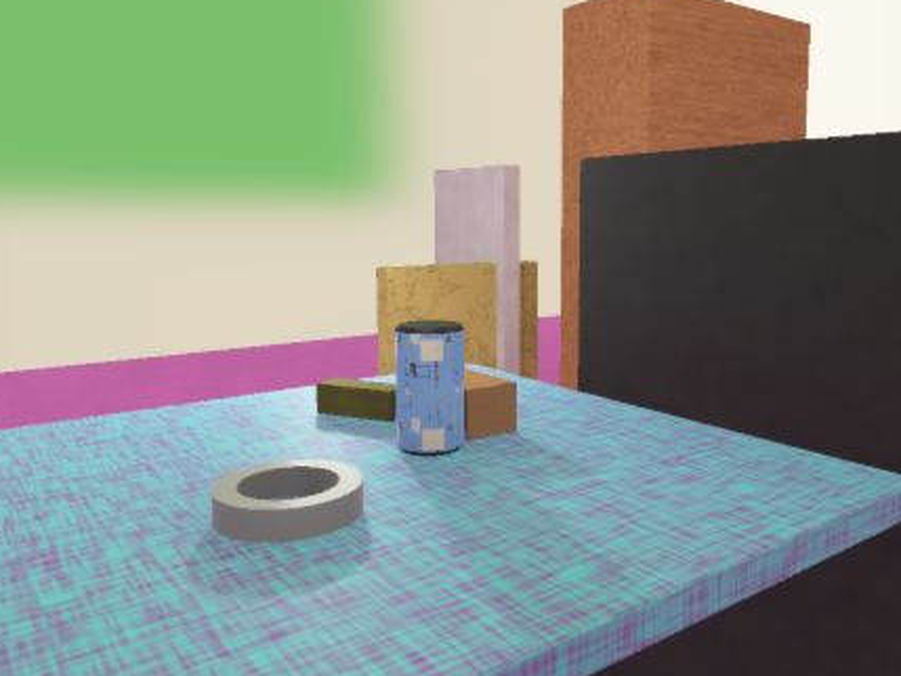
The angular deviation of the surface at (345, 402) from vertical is 0°.
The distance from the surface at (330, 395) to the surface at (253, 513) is 34.9 centimeters.
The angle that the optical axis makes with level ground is 9°.
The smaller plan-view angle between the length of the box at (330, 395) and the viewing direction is 61°.
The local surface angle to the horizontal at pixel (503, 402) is 90°.
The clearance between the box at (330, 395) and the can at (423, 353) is 7.3 centimeters.
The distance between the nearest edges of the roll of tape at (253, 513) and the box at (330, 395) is 20.8 centimeters.
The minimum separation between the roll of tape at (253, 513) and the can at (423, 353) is 10.3 centimeters.
